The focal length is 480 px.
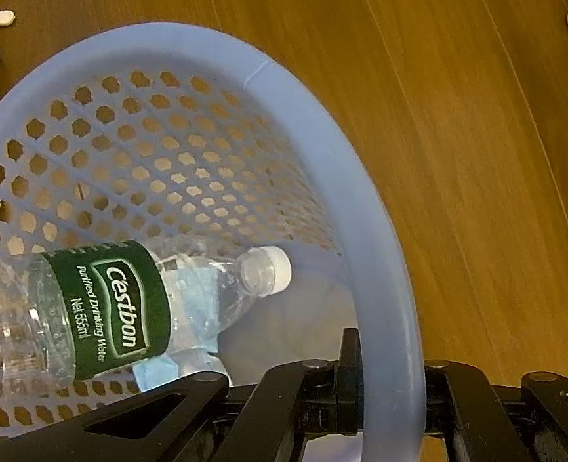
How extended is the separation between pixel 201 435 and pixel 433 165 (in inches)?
16.52

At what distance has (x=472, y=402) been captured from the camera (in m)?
0.08

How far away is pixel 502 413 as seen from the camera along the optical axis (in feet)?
0.24

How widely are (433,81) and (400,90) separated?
0.133 feet

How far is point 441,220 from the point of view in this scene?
45.7 cm

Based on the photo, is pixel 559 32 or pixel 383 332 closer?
pixel 383 332

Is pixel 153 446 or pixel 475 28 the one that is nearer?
pixel 153 446

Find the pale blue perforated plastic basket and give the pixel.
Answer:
(109, 138)

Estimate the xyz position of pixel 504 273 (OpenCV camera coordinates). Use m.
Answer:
(0.219, 0.043, 0.473)

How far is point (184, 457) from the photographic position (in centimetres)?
7.0

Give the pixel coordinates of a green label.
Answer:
[96, 315]

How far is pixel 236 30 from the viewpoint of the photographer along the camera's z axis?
415 mm

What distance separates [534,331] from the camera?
1.579 feet

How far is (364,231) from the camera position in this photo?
9.5 cm

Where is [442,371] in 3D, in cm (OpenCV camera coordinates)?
(3.0, 2.7, 9.1)

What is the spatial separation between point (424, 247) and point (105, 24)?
0.35m

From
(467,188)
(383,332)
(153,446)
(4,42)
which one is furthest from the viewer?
(467,188)

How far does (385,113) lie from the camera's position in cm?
44.7

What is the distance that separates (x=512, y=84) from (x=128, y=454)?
53.4cm
